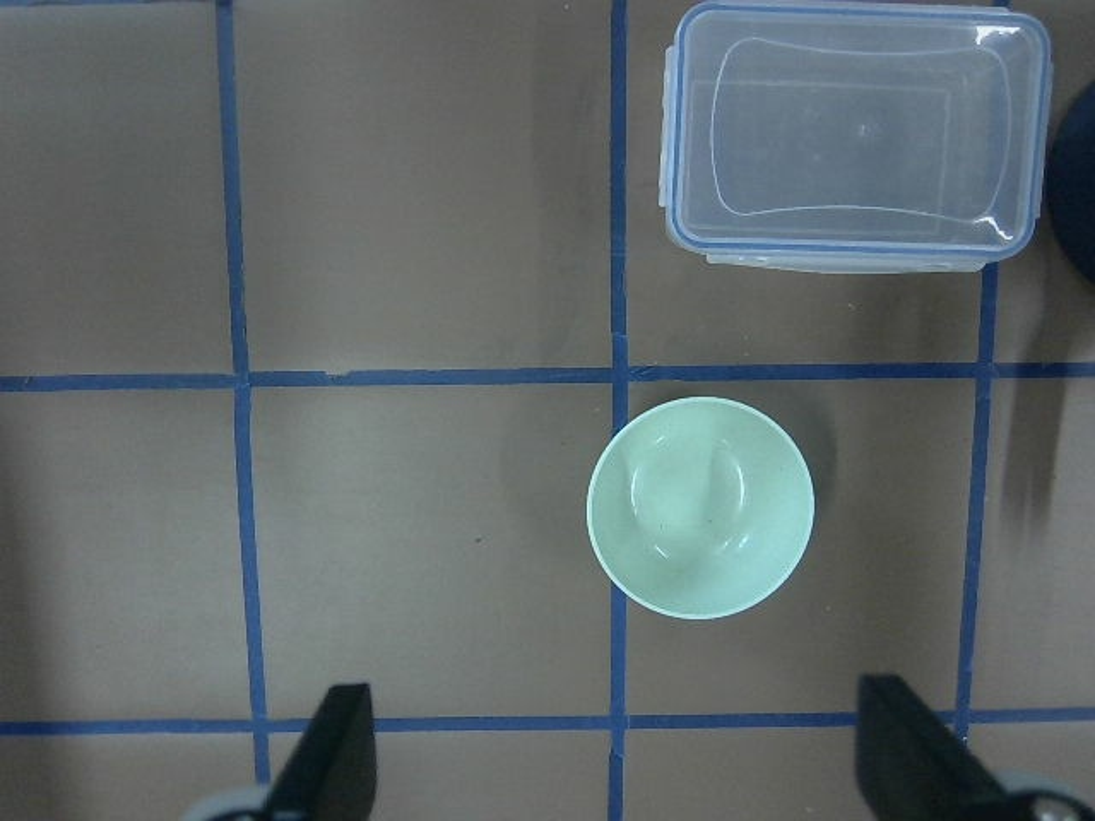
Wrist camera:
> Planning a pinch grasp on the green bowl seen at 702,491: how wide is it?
13 centimeters
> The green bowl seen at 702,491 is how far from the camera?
52 centimeters
